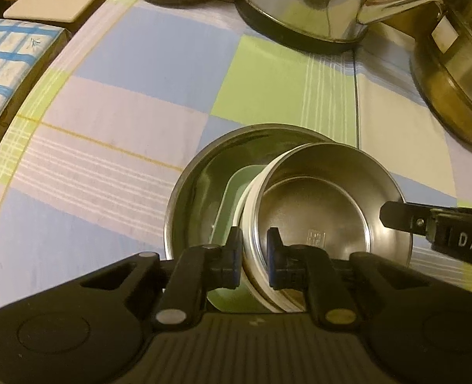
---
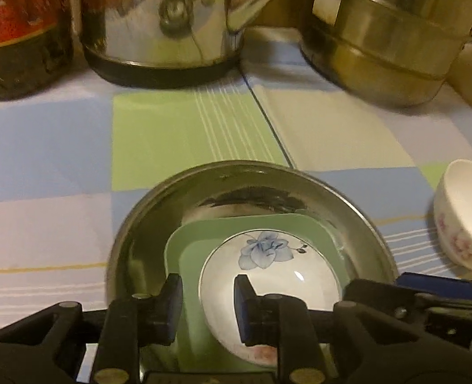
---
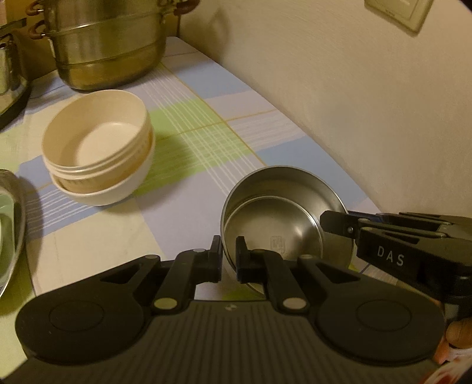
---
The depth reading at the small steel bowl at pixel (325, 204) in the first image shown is 192 mm.
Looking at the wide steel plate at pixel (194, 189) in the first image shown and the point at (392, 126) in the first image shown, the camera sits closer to the wide steel plate at pixel (194, 189) in the first image shown.
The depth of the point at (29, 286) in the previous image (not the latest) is 208 mm.
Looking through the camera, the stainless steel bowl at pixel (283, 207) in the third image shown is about 205 mm away.
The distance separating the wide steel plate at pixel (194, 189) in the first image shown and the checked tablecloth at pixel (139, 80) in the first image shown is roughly 154 mm.
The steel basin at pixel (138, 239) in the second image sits 221 mm from the camera.
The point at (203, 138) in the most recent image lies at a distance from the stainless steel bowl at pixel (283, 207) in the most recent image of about 168 mm.
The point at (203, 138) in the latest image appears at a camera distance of 314 mm.
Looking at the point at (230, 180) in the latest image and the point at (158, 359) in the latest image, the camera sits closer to the point at (158, 359) in the latest image.
